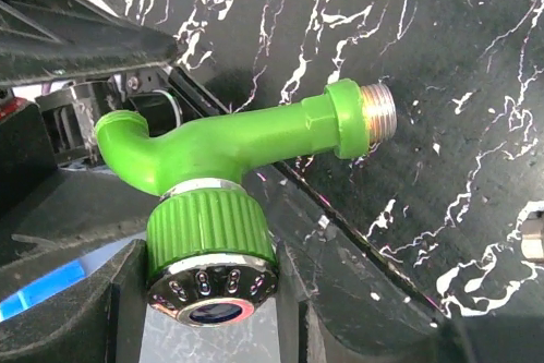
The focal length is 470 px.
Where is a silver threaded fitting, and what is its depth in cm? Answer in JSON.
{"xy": [379, 109], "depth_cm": 15.5}
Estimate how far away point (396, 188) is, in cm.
35.5
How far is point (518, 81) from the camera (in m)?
0.281
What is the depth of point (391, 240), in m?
0.368
